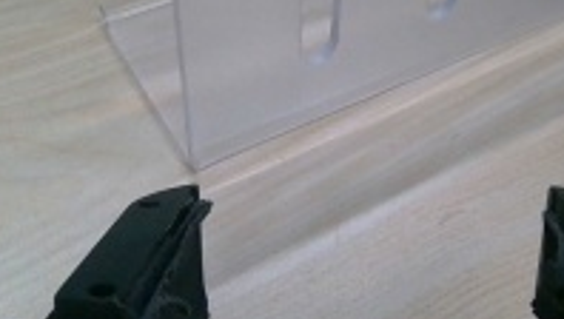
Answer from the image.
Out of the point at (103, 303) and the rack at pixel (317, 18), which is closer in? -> the point at (103, 303)
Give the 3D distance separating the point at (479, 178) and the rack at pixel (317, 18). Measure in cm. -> 6.8 centimetres
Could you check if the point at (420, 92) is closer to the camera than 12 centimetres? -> no
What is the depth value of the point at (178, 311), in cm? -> 8.5 centimetres
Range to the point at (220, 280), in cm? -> 15.4 centimetres
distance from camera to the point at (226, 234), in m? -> 0.161 metres
